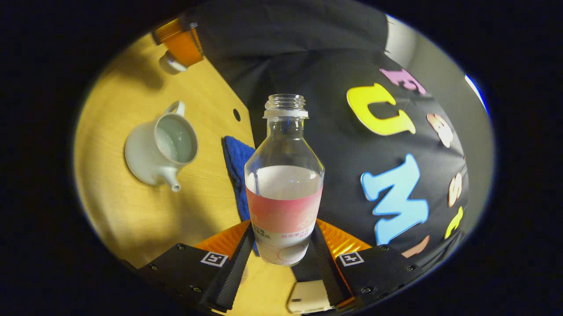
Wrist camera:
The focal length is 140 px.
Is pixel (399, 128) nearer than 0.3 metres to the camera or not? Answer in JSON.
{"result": false}
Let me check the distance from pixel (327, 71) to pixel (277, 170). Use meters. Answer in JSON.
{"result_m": 0.672}
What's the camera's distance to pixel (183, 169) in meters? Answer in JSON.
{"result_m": 0.168}
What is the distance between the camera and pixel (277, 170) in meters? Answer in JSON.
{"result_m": 0.087}
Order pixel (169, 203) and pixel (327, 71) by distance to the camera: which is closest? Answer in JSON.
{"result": "pixel (169, 203)"}
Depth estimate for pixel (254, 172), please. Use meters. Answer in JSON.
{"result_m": 0.090}
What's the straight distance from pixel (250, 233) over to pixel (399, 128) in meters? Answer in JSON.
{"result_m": 0.637}
